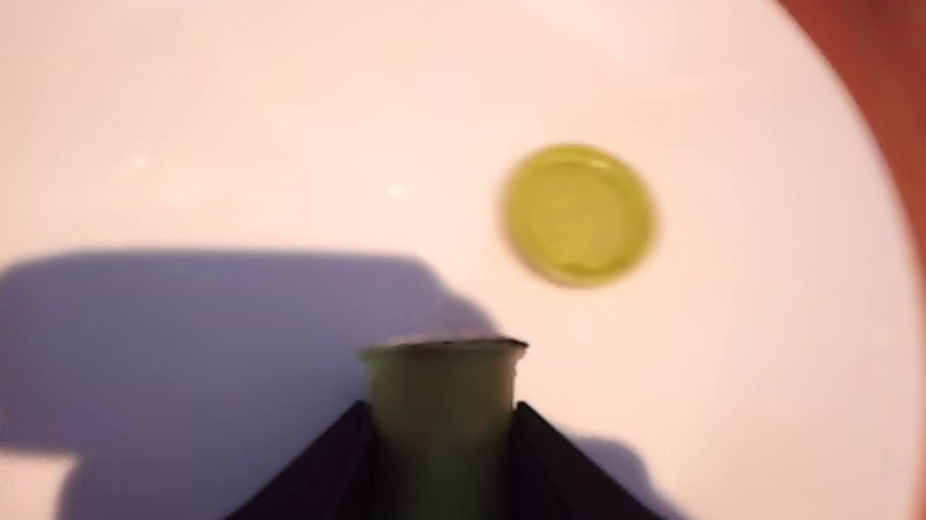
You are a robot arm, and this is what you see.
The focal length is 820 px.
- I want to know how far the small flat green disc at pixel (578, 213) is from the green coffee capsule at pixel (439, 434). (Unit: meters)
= 0.067
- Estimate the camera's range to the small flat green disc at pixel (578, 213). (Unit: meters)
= 0.166
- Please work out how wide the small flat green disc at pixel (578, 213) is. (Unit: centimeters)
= 3.2
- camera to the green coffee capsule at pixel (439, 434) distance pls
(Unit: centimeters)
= 11.5
